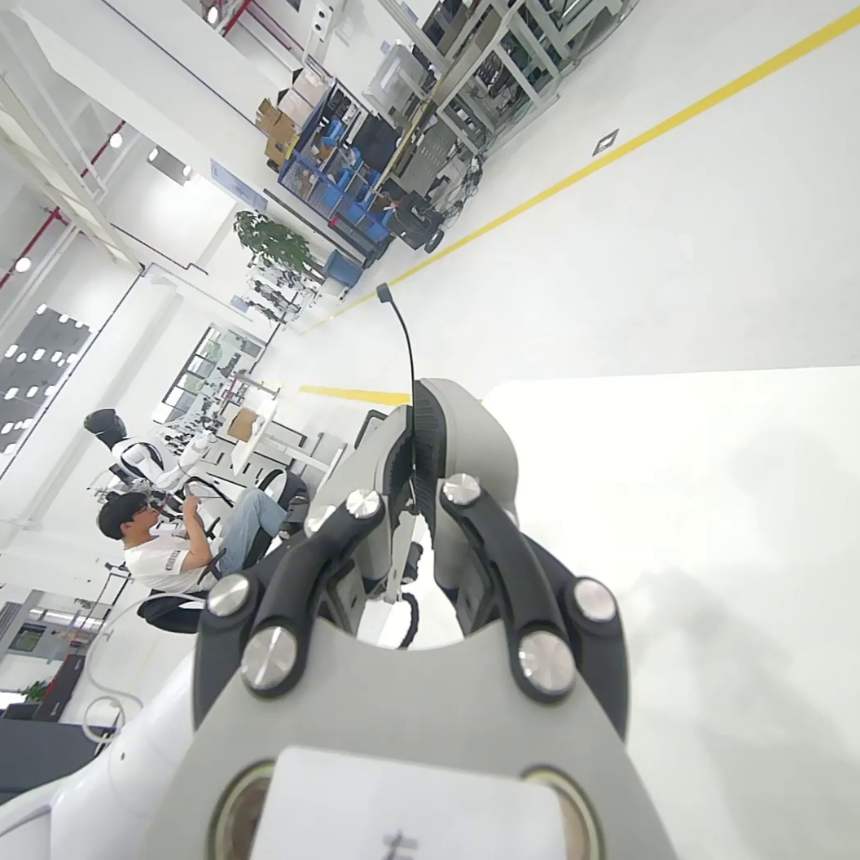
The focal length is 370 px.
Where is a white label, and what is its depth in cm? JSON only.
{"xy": [331, 805], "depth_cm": 4.4}
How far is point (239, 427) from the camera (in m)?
2.754
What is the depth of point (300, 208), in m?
4.893
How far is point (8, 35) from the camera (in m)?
3.769
